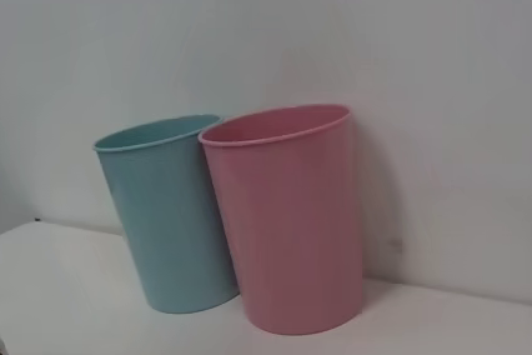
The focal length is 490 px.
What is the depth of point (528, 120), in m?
0.456
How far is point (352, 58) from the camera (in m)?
0.530
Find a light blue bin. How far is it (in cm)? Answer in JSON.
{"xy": [169, 215], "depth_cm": 57.9}
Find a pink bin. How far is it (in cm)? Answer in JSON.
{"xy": [287, 220], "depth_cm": 48.9}
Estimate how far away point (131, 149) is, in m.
0.543
